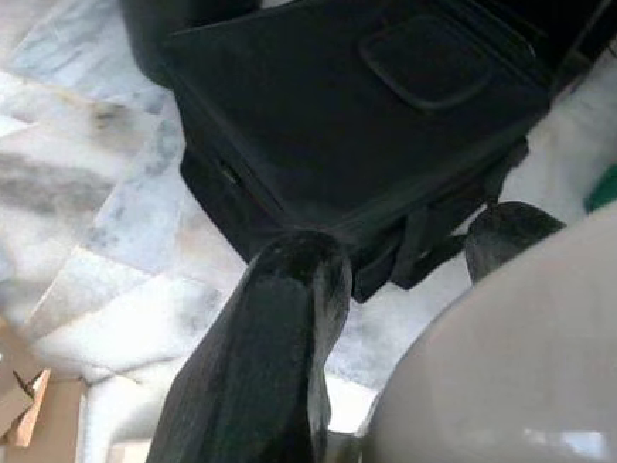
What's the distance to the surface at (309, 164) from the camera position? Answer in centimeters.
about 68.0 cm
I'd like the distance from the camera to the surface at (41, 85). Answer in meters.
about 1.015 m
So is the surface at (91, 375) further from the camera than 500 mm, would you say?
yes
